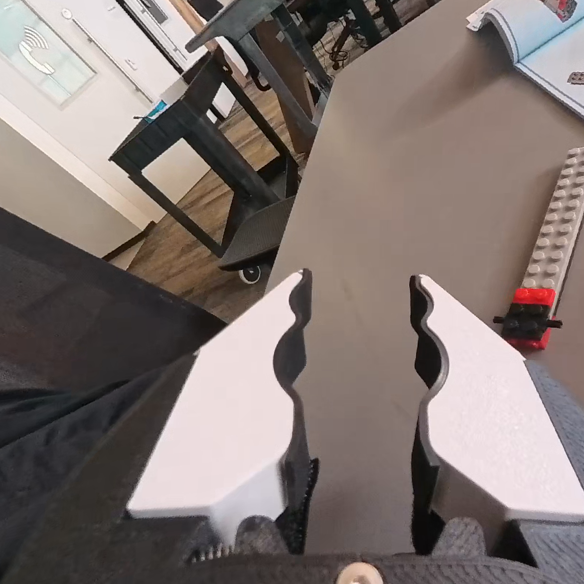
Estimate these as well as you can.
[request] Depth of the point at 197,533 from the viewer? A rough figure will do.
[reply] 6 cm
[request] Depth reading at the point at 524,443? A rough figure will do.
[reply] 7 cm
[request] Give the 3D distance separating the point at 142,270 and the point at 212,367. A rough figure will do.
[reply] 380 cm
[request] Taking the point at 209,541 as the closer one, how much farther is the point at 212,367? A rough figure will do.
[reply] 3 cm
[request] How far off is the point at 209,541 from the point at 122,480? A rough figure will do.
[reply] 2 cm
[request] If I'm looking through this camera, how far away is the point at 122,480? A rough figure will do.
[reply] 7 cm
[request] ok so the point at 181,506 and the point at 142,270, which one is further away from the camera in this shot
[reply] the point at 142,270
